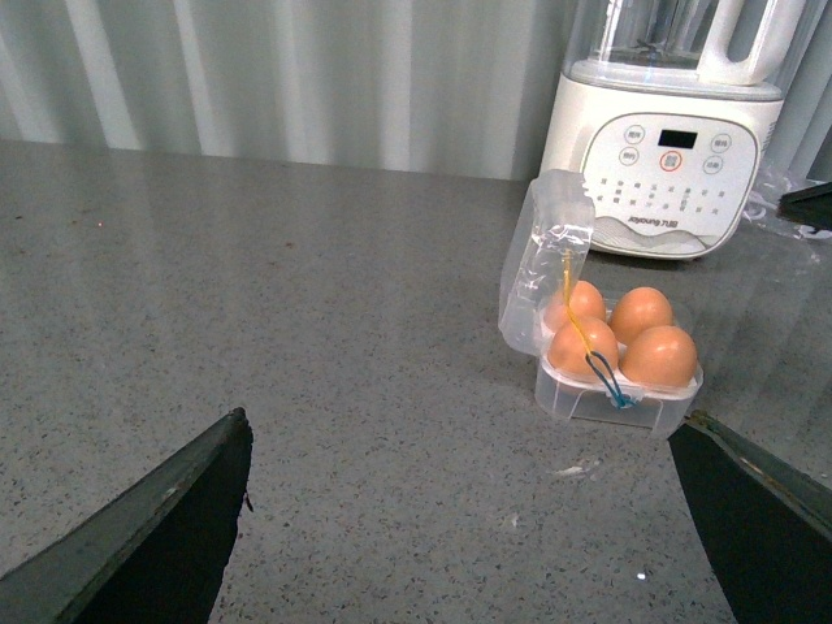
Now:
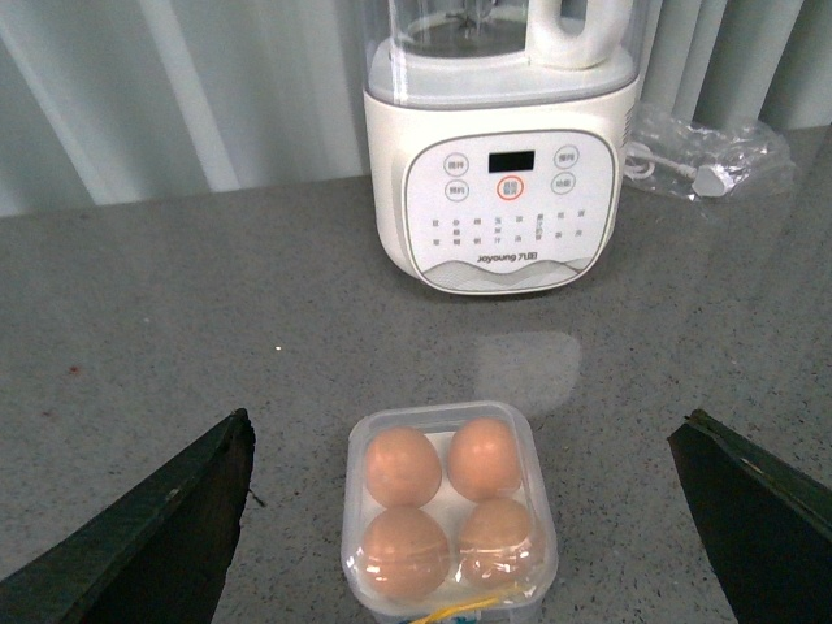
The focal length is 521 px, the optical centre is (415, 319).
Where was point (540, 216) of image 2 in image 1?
[688, 190]
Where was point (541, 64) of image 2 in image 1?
[707, 80]
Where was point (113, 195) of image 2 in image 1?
[308, 156]
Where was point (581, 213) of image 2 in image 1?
[721, 194]
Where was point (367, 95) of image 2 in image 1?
[567, 81]
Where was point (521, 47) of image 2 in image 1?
[693, 67]
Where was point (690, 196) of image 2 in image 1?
[797, 236]
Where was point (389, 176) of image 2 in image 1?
[574, 141]
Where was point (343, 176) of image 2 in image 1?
[494, 177]
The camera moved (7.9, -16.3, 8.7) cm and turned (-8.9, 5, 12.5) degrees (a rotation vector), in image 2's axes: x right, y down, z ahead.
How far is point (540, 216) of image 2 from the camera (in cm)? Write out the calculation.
In image 1: (688, 190)
Lens distortion: small
Without the rotation = (688, 190) rotated by (8.9, -5, -12.5) degrees = (604, 54)
Parallax in y = 54 - 216 = -162 px
Pixels from centre = 54 - 319 = -265 px
Depth = (focal length * move down - pixels from centre * move ahead) / parallax = (521 * (-16.3) - (-265) * 8.7) / (-162) = (-8492.3 - (-2305.5)) / (-162) = -6186.8 / (-162) = 38.2 cm
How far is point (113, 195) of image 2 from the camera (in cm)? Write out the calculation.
In image 1: (308, 156)
Lens distortion: small
Without the rotation = (308, 156) rotated by (8.9, -5, -12.5) degrees = (206, 92)
Parallax in y = 92 - 195 = -103 px
Pixels from centre = 92 - 319 = -227 px
Depth = (focal length * move down - pixels from centre * move ahead) / parallax = (521 * (-16.3) - (-227) * 8.7) / (-103) = (-8492.3 - (-1974.9)) / (-103) = -6517.4 / (-103) = 63.3 cm
